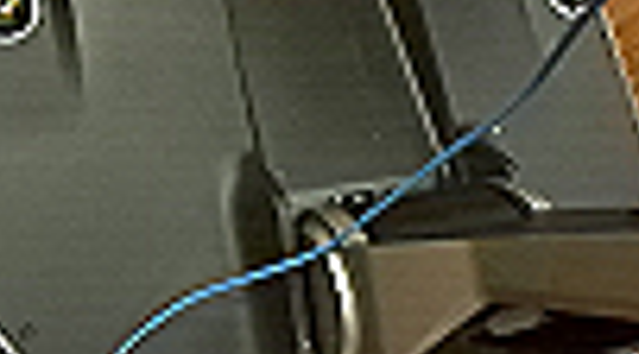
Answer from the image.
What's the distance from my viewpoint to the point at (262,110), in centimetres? I'd say 48.4 cm.
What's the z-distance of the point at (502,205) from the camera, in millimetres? Approximately 352 mm.
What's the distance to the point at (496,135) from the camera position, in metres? That's 0.555 m.
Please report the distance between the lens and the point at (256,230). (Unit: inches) That's 16.3 in.
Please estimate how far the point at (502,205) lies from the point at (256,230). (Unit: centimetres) Estimated: 16.8 cm.
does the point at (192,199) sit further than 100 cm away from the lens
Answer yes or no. No.
